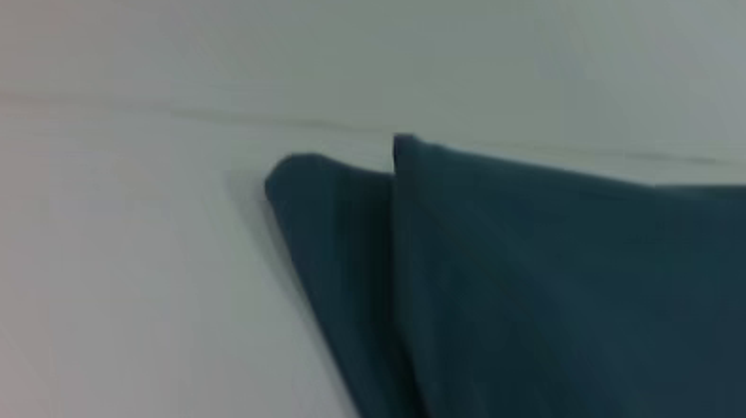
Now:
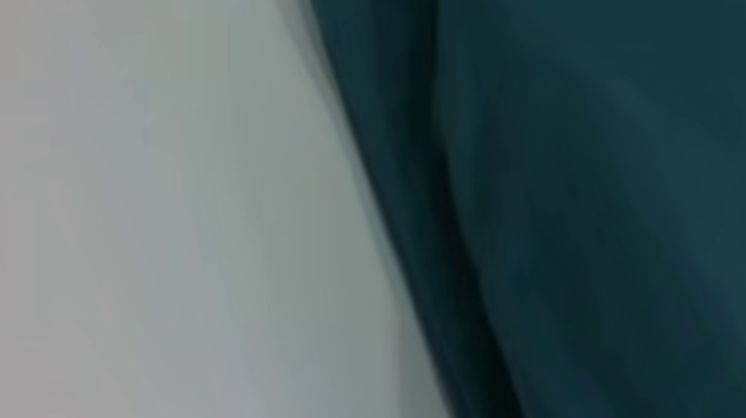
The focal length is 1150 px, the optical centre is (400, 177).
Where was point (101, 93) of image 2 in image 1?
[97, 314]
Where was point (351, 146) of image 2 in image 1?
[322, 347]
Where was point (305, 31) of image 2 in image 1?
[274, 249]
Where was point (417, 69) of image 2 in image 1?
[376, 276]
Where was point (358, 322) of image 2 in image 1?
out of view
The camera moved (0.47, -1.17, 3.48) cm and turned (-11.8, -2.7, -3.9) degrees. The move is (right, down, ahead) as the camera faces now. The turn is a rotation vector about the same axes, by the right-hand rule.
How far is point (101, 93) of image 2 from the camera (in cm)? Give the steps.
In image 1: (97, 314)
Lens distortion: small
Without the rotation = (97, 314) rotated by (11.8, 2.7, 3.9) degrees = (154, 57)
Shift in x = 154 - 101 = 53 px
Pixels from centre = 154 - 400 = -246 px
Depth = (focal length * move right - pixels from centre * move ahead) / shift = (1150 * 0.47 - (-246) * 3.48) / 53 = (540.5 - (-856.08)) / 53 = 1396.58 / 53 = 26.4 cm
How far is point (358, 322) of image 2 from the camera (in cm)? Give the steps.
In image 1: out of view, so can't triangulate
Depth ≈ 24.4 cm
